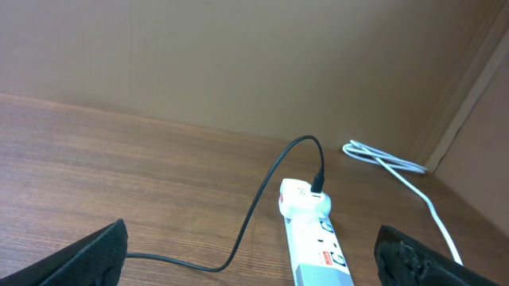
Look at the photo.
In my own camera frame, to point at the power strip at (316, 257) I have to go down.
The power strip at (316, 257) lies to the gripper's right.
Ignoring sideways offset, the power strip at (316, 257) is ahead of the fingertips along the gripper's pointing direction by 0.144 m.
